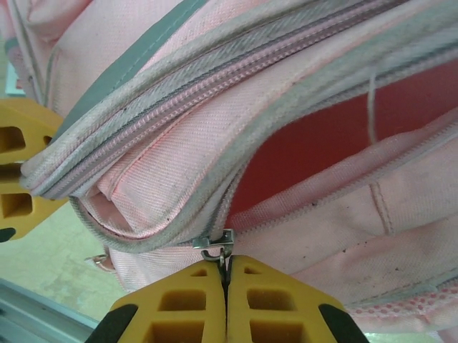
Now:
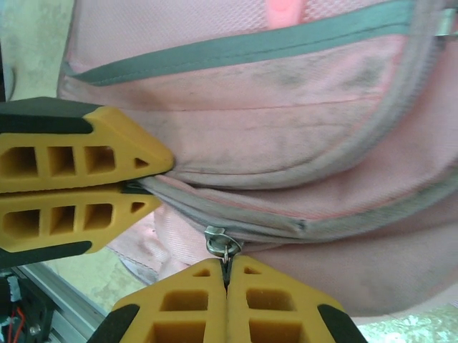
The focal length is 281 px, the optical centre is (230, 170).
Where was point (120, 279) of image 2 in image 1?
[73, 269]
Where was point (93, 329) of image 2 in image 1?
[44, 326]
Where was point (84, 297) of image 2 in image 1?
[32, 296]
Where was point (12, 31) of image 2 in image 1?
out of view
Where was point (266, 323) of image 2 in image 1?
on the gripper
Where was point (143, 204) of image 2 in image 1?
moved
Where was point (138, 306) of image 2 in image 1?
on the gripper
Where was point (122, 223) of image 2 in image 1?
moved
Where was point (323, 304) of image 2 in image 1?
on the gripper
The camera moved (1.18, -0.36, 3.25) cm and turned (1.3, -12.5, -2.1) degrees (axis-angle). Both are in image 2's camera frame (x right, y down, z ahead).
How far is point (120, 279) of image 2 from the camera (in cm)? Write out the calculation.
Same point in image 1: (73, 269)
Lens distortion: small
Without the rotation = (73, 269) rotated by (-1.3, 12.5, 2.1) degrees = (142, 263)
Disparity in x = 142 − 120 = 22 px
Pixels from centre = 142 − 230 = -88 px
Depth = (focal length × move right − pixels from centre × move ahead) / disparity = (281 × 1.18 − (-88) × 3.25) / 22 = (331.58 − (-286)) / 22 = 617.58 / 22 = 28.1 cm
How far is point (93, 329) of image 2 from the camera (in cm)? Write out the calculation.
Same point in image 1: (44, 326)
Lens distortion: small
Without the rotation = (44, 326) rotated by (-1.3, 12.5, 2.1) degrees = (116, 312)
Disparity in x = 116 − 93 = 23 px
Pixels from centre = 116 − 230 = -114 px
Depth = (focal length × move right − pixels from centre × move ahead) / disparity = (281 × 1.18 − (-114) × 3.25) / 23 = (331.58 − (-370.5)) / 23 = 702.08 / 23 = 30.5 cm
